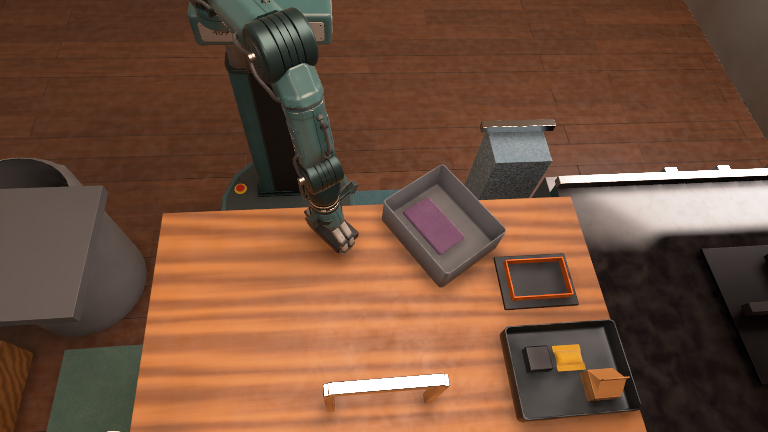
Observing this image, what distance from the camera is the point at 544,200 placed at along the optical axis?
120.1 cm

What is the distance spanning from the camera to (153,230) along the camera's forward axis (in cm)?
207.5

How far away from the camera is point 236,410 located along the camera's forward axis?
0.916m

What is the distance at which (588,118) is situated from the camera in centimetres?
257.3

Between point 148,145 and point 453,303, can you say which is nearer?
point 453,303

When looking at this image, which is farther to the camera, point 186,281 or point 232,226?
point 232,226

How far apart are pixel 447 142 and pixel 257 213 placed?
1.484 m

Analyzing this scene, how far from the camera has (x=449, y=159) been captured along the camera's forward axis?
7.788 ft

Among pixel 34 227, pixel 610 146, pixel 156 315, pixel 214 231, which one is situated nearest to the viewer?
pixel 156 315

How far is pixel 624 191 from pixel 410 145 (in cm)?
127.8

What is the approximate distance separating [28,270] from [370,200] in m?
1.304

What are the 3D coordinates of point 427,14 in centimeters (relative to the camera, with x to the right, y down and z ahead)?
(26.2, -121.2, 289.0)

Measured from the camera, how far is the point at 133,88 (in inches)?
96.44

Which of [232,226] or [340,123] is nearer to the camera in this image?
[232,226]

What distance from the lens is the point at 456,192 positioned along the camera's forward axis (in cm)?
114.4

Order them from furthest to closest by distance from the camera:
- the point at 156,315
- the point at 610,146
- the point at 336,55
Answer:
1. the point at 336,55
2. the point at 610,146
3. the point at 156,315

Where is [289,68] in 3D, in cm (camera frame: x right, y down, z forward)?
(-13.7, -21.4, 69.7)

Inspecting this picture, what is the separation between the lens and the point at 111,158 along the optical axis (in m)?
2.237

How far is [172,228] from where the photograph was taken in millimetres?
1091

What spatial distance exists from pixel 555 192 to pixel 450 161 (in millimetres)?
1141

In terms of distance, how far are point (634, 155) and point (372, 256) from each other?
1947 mm

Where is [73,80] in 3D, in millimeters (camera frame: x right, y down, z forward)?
(-1582, -690, 2447)

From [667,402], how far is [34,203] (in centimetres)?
168.6
